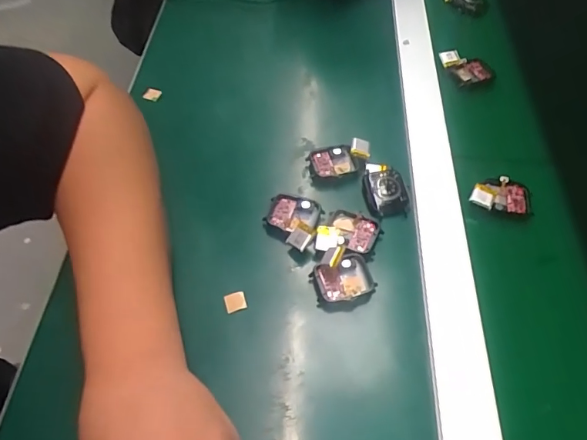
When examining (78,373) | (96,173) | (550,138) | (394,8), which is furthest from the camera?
(550,138)

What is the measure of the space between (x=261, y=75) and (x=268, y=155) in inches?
5.47

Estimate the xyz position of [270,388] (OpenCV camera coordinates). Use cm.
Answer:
(-1.7, 11.9, 31.7)

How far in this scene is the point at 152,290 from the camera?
0.307 metres

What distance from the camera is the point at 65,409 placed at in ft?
0.976

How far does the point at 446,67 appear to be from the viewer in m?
0.501

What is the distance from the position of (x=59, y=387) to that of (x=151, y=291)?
0.089m

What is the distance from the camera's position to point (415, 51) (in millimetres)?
549

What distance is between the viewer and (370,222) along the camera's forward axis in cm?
38.0

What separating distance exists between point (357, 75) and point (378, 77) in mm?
28

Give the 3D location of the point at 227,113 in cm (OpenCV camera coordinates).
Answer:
(-7.1, -11.6, 48.7)

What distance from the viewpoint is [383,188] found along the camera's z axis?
0.400 meters

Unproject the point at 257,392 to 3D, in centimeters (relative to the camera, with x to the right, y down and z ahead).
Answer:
(-2.5, 12.1, 31.6)

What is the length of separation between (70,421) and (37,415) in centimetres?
2.4

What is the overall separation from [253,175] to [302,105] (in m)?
0.110

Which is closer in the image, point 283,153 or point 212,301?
point 212,301

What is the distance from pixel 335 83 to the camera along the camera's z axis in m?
0.595

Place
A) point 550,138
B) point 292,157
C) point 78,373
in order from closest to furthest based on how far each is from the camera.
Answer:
point 78,373 < point 292,157 < point 550,138

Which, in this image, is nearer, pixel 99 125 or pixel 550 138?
pixel 99 125

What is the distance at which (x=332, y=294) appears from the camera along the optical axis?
34.9 centimetres

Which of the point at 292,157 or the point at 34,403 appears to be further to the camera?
the point at 292,157

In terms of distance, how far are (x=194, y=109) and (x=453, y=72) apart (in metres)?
0.290

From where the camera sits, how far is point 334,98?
0.605 metres
